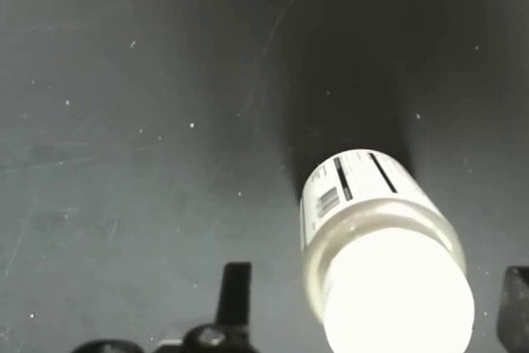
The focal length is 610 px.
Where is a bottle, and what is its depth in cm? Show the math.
Pixel: (387, 267)
Edge pixels: (304, 283), (462, 248)
Size in pixels = sqrt((462 - 304)^2 + (283 - 248)^2) = 162 px
Physical size ≈ 4.8 cm
Depth = focal length * physical size / size in pixels = 610 * 4.8 / 162 = 18.1 cm
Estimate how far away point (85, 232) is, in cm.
27.3
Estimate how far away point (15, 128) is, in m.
0.259
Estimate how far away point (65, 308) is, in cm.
28.5
